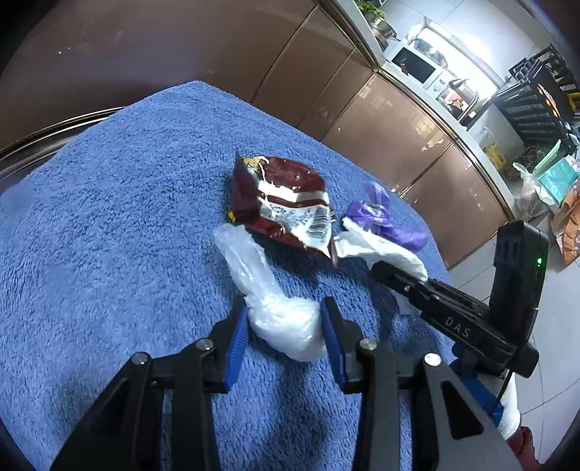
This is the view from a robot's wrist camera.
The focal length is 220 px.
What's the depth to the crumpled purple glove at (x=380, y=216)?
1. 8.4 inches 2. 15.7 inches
1

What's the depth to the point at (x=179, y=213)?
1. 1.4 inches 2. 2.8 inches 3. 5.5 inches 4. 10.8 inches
3

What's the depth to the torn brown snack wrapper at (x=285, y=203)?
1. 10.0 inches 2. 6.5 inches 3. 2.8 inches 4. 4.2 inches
2

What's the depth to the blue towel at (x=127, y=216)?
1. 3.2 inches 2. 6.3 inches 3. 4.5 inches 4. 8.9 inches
3

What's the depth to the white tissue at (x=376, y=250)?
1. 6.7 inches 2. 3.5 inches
1

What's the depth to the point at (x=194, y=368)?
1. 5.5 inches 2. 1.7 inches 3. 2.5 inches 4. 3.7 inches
3

